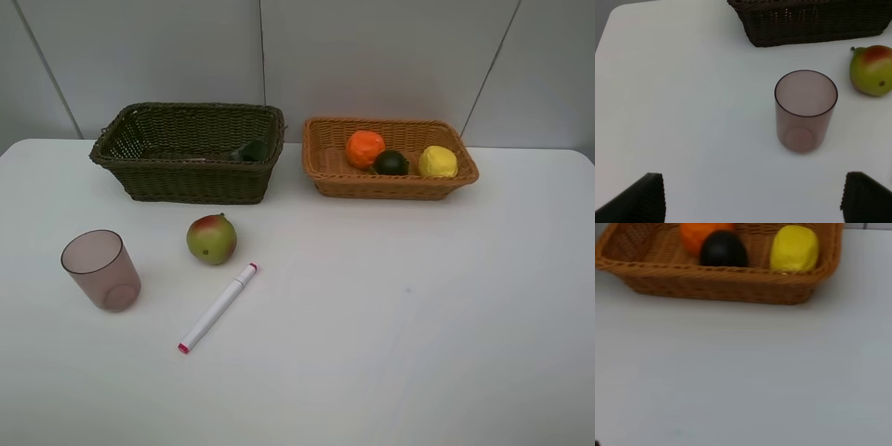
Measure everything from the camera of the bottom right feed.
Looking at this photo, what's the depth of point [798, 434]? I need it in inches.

About 16.6 inches.

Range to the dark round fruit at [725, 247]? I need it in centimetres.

Its depth is about 52.2 centimetres.

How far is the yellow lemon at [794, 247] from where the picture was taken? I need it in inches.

It's about 20.2 inches away.

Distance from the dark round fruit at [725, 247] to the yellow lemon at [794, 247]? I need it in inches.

Best guess: 3.2 inches.

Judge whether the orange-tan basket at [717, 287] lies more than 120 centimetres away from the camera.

no

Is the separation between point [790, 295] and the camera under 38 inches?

yes

